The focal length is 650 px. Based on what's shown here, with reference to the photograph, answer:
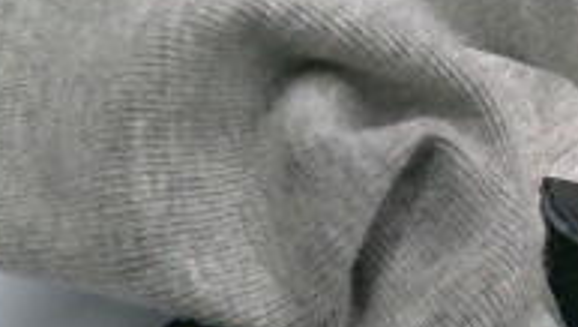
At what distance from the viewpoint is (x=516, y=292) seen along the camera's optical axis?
7.1cm

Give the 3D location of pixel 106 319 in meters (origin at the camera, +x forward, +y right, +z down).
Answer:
(0.157, -0.042, 0.036)

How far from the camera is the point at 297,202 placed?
75 millimetres

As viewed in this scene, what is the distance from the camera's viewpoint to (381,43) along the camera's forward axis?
0.076 metres

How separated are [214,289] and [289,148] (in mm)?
18

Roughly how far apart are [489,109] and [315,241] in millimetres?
27

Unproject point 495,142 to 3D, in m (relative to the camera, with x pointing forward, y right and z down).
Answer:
(0.077, 0.025, -0.003)

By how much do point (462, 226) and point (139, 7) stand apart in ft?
0.146

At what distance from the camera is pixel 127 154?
0.246 feet

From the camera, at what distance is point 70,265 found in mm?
78

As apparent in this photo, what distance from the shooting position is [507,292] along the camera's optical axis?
7.0 cm

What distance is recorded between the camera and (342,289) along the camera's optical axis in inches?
2.91

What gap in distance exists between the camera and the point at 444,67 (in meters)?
0.077

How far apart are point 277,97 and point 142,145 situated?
16 mm

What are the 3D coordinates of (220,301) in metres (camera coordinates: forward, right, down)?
(0.073, -0.007, 0.015)

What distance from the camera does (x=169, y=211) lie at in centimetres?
7.4
